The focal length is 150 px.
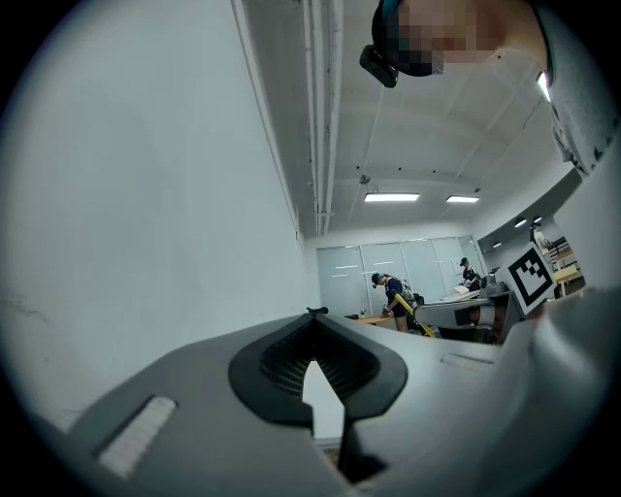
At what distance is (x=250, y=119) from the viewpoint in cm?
57.4

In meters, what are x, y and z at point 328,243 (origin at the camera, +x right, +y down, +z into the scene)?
(0.391, -0.101, 3.395)

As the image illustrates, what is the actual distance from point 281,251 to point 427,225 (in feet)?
13.70

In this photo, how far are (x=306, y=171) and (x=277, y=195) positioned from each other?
76.19 inches

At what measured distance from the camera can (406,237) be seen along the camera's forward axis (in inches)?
132.12

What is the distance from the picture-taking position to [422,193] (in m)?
3.21

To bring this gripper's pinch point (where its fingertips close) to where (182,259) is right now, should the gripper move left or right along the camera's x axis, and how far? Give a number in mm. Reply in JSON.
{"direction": "left", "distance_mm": 284}

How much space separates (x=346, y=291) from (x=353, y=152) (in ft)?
9.25

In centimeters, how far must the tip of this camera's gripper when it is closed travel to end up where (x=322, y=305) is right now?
305.7

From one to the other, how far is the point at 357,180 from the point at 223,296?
3168 millimetres

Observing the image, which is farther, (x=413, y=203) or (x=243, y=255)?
(x=413, y=203)

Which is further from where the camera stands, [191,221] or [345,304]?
[345,304]

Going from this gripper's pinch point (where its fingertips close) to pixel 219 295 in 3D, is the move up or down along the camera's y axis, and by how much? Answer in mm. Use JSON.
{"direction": "down", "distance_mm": 84}

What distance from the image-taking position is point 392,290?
2.11m

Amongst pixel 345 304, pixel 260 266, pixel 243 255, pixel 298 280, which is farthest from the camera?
pixel 345 304

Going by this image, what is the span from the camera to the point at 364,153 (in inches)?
97.56

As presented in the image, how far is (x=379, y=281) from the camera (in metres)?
2.35

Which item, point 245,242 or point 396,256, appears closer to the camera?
point 245,242

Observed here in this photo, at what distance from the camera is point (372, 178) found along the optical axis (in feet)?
9.39

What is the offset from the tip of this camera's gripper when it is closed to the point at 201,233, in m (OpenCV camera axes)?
(-0.286, -0.089, 0.208)

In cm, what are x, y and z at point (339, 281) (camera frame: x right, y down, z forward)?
(59.3, 74.8, 309.2)

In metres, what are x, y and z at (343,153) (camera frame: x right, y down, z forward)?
(0.596, -1.788, 2.486)

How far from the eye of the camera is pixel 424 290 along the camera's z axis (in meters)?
2.91

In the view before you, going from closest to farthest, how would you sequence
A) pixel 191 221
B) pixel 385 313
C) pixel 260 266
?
pixel 191 221 → pixel 260 266 → pixel 385 313

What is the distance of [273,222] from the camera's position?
0.99 meters

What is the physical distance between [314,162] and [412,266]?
10.451 feet

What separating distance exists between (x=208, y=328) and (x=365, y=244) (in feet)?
11.23
